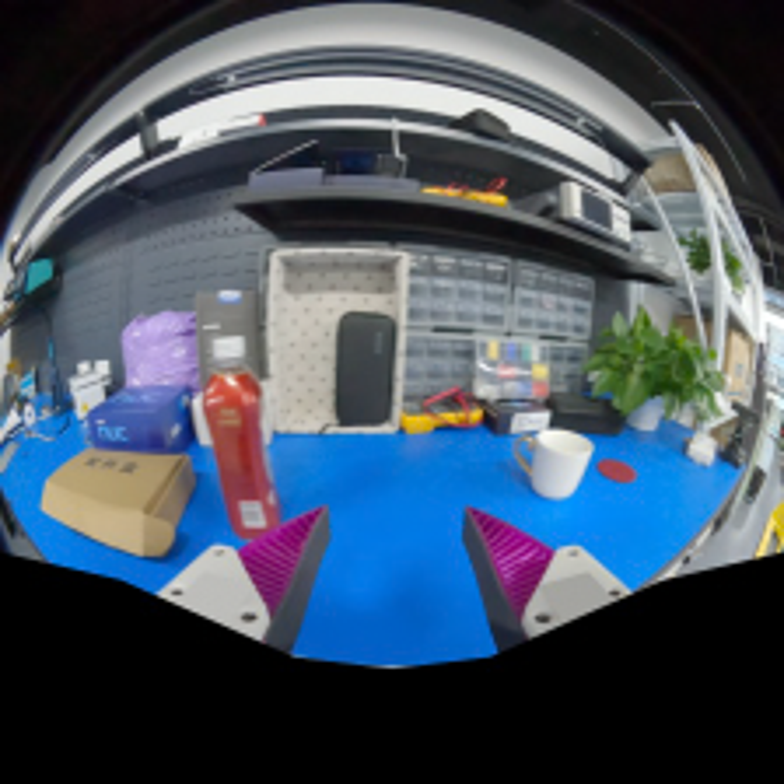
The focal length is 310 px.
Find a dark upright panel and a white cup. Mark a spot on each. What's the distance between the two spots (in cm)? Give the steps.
Dark upright panel: pixel (365, 369), depth ≈ 56.9 cm
White cup: pixel (561, 460), depth ≈ 35.4 cm
Difference across the image ≈ 30.5 cm
Depth difference = 56.9 − 35.4 = 21.5 cm
Straight-line distance = √(difference across the image² + depth difference²) = √(30.5² + 21.5²) = 37.3 cm
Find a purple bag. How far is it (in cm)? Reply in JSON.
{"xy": [162, 348], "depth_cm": 50.2}
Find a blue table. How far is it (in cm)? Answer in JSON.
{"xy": [404, 509], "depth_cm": 37.8}
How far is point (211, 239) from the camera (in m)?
0.662
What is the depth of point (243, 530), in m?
0.285
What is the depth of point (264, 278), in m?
0.575
